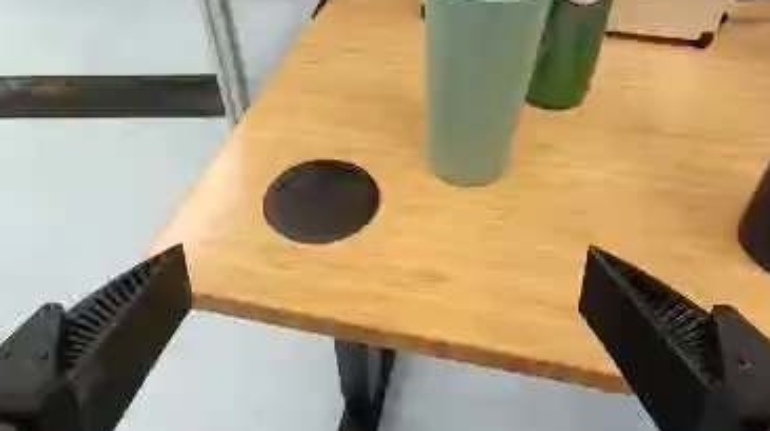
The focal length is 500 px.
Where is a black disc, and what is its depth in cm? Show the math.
Pixel: (322, 198)
Opposite edges: (264, 201), (379, 201)
Span in the image = 379 - 264 = 115 px
Real span ~ 9.3 cm
Depth = focal length * real span / span in the image = 500 * 9.3 / 115 = 40.4 cm
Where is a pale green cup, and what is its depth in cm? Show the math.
Pixel: (487, 93)
Opposite edges: (426, 68), (531, 68)
Span in the image = 531 - 426 = 105 px
Real span ~ 7.3 cm
Depth = focal length * real span / span in the image = 500 * 7.3 / 105 = 34.8 cm
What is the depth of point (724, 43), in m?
0.595
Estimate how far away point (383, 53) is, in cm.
58.8
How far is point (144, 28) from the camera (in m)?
2.130
